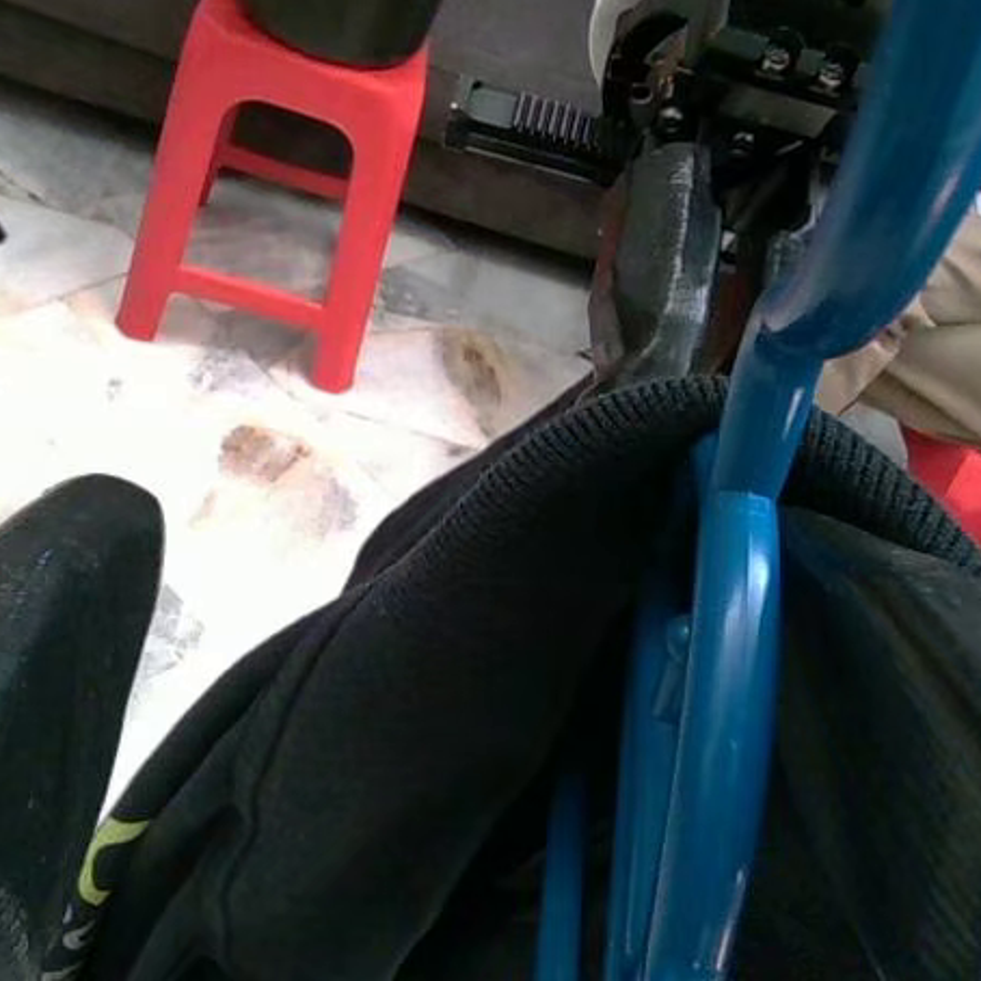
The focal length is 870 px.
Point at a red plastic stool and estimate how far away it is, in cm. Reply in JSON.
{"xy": [236, 63], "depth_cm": 97.8}
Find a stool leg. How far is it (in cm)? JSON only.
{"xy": [377, 180], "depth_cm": 106.6}
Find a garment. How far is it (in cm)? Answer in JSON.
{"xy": [966, 370], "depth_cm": 83.4}
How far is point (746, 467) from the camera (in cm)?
9.1
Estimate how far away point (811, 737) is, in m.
0.081
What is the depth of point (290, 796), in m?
0.140
